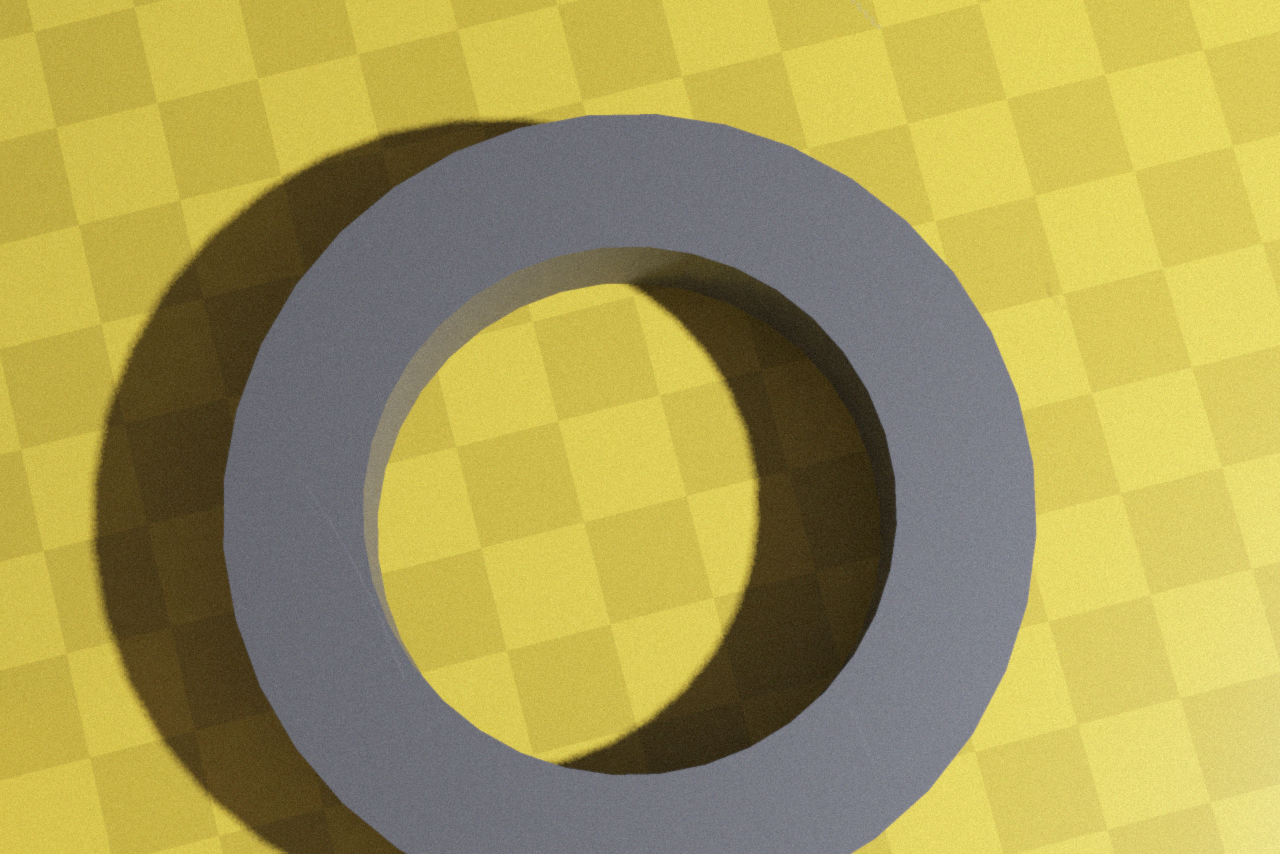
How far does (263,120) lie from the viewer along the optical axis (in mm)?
425

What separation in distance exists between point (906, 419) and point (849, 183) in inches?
1.40

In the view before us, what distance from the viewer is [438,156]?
0.42 meters

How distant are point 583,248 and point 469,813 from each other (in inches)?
3.24

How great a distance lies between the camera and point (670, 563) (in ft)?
1.36

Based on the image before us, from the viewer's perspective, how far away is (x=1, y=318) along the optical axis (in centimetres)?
41.9

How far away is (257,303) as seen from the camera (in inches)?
16.53

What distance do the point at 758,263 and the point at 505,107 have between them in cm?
5.4

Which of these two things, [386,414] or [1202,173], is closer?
[386,414]

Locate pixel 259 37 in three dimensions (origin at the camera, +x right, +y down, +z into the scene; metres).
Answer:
(-0.059, -0.061, 0.427)

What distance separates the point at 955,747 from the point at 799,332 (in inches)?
2.64

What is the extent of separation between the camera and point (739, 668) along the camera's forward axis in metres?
0.41

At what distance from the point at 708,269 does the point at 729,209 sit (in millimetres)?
10

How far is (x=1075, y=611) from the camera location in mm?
413

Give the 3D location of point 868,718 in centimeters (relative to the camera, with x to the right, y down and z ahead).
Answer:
(3.2, 4.1, 38.6)

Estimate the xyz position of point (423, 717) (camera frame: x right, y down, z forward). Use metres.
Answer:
(-0.030, 0.041, 0.385)

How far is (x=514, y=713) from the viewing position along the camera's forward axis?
410 millimetres

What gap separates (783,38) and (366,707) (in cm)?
12.4

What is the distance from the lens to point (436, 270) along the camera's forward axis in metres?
0.40
